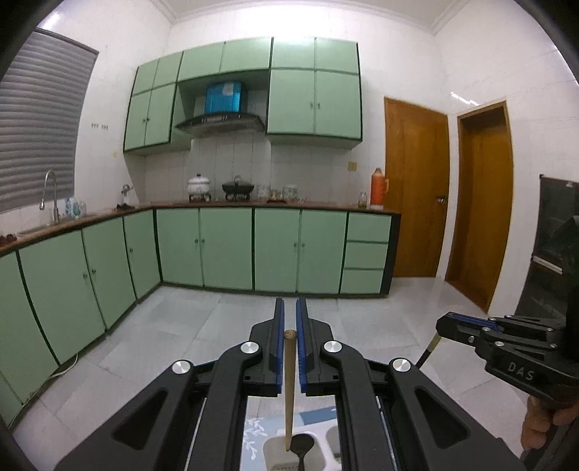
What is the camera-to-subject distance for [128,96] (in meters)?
1.491

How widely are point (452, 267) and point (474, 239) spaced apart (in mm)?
461

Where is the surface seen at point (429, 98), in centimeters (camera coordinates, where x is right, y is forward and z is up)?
(165.8, 180.6, 176.3)

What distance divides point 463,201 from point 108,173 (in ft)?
12.536

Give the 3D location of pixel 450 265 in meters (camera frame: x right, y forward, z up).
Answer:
(1.947, 2.174, -0.223)

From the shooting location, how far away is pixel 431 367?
0.986 metres

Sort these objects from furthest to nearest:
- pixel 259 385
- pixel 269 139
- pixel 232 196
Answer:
1. pixel 232 196
2. pixel 269 139
3. pixel 259 385

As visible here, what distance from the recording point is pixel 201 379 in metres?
0.065

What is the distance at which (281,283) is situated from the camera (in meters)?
1.864

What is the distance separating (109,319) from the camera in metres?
1.097

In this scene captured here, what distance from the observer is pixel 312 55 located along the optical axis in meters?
1.407

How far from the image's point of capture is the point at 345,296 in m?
1.900

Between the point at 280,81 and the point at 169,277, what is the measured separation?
6.712ft

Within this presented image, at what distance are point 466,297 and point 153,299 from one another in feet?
10.192

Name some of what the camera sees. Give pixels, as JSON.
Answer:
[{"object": "wooden chopstick", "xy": [289, 391]}]

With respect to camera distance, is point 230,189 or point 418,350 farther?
point 230,189

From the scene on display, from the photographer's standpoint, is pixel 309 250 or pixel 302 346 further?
pixel 309 250

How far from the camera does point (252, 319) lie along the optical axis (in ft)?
5.044
